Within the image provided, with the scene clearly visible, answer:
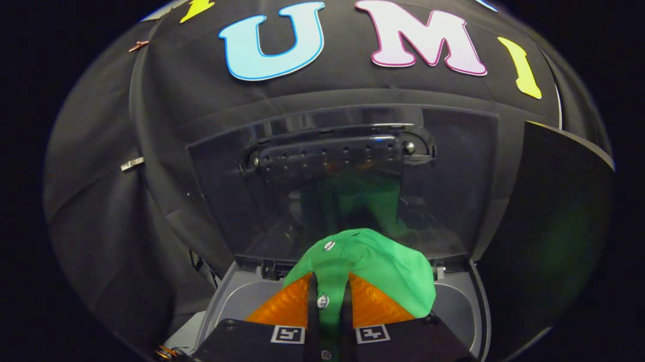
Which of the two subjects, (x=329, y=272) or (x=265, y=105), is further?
(x=265, y=105)

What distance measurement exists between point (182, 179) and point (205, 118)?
30.0cm

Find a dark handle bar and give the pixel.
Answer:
[327,157]

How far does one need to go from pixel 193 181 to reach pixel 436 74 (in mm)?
864

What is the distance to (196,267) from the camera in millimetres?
796

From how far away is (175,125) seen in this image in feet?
1.73

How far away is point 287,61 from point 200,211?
0.69 m

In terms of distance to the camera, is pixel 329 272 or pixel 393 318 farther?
pixel 329 272

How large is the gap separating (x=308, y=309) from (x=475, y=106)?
61.7 cm

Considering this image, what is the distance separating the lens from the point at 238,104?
48.3cm

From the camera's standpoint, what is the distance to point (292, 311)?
0.08 meters

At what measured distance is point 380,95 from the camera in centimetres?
43.2

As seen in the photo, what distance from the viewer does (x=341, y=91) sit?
0.44m

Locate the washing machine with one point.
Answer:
(466, 308)

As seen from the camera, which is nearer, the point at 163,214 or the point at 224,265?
the point at 163,214

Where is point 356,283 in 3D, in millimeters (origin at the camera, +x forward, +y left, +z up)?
(112, -22, -77)

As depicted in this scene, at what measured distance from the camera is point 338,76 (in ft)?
1.39

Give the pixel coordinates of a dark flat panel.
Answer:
(556,229)

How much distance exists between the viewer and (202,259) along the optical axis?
0.79m

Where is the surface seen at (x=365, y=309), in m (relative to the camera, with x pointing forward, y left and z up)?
(0.082, -0.022, -0.078)
